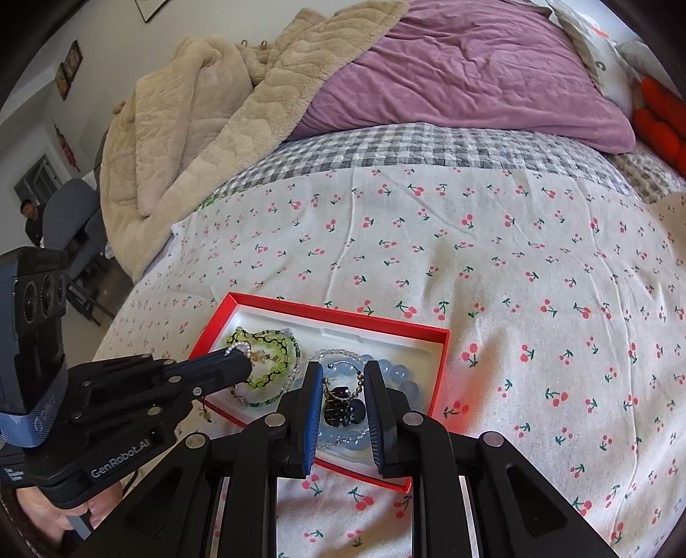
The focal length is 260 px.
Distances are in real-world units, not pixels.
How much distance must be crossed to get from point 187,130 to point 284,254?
591 mm

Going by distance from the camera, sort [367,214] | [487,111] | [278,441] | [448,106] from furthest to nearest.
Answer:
[448,106]
[487,111]
[367,214]
[278,441]

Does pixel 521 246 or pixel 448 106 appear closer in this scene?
pixel 521 246

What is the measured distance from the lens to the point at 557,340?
15.0cm

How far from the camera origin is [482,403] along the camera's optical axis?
0.15m

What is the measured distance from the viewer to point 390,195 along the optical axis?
0.28 metres

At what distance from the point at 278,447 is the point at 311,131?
59.1 cm

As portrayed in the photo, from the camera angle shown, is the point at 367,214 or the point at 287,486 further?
the point at 367,214

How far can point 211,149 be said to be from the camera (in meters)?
0.49

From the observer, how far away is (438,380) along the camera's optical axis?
130 mm

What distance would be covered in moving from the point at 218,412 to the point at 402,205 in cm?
26.5

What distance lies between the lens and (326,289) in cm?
24.9

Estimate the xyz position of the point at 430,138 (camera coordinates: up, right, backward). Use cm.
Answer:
(25.1, 13.2, -33.3)

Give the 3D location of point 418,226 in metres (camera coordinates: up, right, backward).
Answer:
(0.081, 0.080, -0.269)

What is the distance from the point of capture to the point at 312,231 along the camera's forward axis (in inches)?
12.24

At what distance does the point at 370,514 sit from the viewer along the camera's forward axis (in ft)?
0.42

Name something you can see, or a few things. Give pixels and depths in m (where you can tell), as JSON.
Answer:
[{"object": "beige blanket", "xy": [202, 112], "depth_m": 0.536}, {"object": "ball chain", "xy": [347, 369]}, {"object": "small pearl bead strand", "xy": [238, 350]}]

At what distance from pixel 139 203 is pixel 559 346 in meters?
0.88
